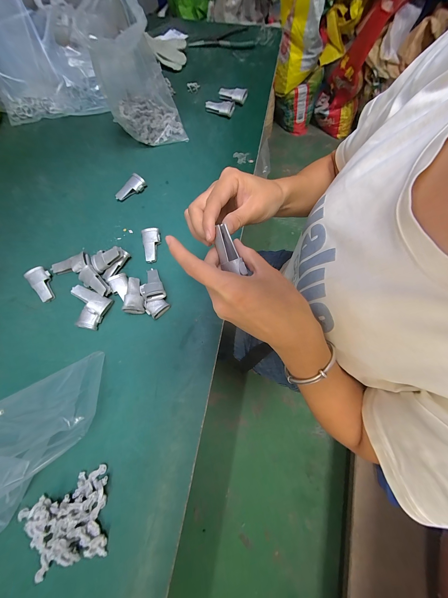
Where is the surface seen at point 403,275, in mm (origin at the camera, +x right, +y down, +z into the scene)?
(136, -18, 161)

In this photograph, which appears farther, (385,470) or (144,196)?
(144,196)

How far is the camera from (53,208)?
0.440 metres

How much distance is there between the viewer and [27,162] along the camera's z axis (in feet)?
1.560

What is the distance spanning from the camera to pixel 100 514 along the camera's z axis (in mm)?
295

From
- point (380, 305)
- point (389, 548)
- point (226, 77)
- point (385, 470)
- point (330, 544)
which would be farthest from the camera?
point (330, 544)

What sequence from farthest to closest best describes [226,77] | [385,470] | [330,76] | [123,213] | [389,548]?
1. [330,76]
2. [389,548]
3. [226,77]
4. [123,213]
5. [385,470]

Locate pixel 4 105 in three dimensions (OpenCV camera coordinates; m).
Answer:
(-0.517, -0.456, 0.498)

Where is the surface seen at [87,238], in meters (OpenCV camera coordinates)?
(-0.269, -0.119, 0.418)

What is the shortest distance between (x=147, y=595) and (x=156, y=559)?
37 mm

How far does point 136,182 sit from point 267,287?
1.354 ft

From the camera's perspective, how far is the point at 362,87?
4.032 ft

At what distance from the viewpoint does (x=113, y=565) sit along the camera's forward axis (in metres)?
0.283

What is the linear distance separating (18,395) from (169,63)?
79.8 centimetres

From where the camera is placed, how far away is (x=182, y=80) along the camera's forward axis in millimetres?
536

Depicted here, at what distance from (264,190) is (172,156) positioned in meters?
0.357

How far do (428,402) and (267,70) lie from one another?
751 mm

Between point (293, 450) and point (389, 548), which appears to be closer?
point (389, 548)

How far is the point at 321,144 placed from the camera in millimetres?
1381

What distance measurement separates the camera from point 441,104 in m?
0.167

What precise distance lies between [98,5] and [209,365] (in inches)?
23.40

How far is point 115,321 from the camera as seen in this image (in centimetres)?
37.5
